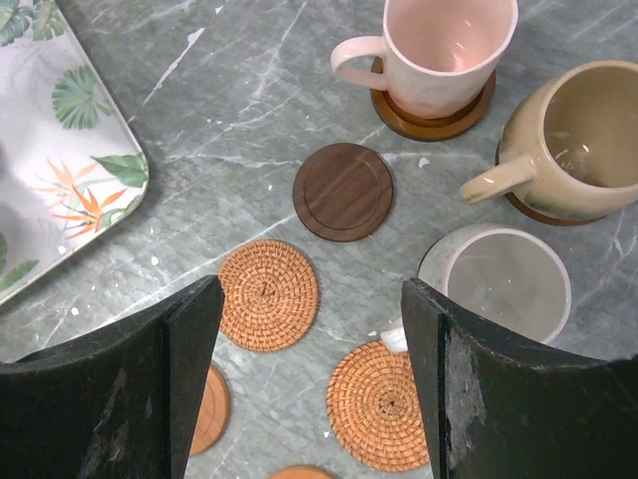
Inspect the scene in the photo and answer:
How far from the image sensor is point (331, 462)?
331 mm

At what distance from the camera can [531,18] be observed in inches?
13.84

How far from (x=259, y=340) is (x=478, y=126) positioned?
0.271 m

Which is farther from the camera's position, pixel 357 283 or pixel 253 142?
pixel 253 142

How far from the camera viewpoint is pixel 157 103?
39.2cm

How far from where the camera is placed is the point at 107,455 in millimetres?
74

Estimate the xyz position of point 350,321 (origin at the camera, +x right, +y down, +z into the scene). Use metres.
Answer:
(0.021, 0.074, 0.343)

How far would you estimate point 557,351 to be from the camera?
78 mm

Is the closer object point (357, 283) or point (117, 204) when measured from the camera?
point (357, 283)

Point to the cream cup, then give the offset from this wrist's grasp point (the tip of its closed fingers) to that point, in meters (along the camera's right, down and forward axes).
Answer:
(495, 279), offset (0.145, 0.019, 0.177)

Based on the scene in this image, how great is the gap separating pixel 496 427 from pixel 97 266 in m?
0.402

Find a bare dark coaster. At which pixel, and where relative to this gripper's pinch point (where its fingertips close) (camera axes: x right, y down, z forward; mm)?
[342, 192], offset (17, -57, 201)

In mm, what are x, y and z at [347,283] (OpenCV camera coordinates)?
(18, 42, 347)

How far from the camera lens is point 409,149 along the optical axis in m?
0.353

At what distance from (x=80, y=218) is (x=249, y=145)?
0.183 m

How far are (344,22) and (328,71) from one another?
0.051 metres

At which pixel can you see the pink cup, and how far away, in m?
(439, 50), 0.336 m

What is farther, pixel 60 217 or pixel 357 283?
pixel 60 217

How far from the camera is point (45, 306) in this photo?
15.06 inches

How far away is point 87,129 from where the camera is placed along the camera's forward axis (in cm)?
39.3

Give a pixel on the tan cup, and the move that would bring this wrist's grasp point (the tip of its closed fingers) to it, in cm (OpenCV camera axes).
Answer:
[573,140], offset (20.3, -9.5, 16.4)
